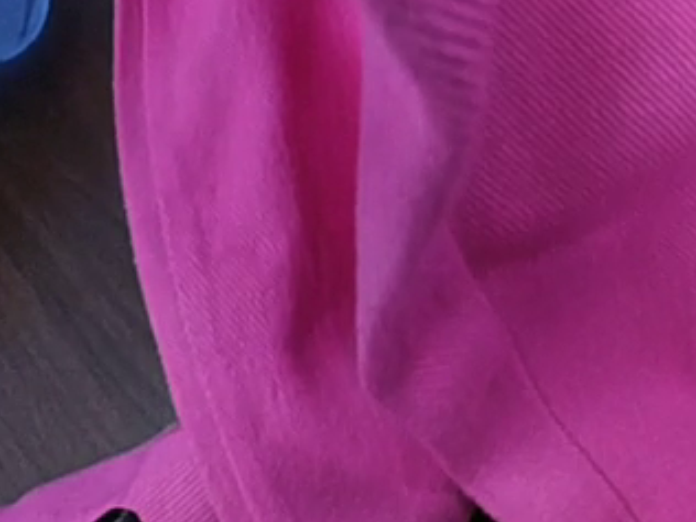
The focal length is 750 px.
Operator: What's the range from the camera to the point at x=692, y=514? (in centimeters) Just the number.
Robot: 15.4
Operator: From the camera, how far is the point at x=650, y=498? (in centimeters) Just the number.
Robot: 15.4
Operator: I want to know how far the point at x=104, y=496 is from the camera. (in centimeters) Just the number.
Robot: 18.0
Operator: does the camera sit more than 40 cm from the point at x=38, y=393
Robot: no
